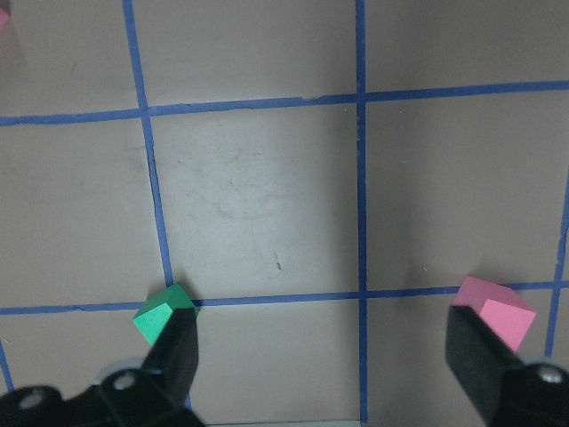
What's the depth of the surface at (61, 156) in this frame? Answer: 47.0 centimetres
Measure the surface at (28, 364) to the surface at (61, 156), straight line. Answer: 29.1 centimetres
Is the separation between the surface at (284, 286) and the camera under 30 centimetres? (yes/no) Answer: no
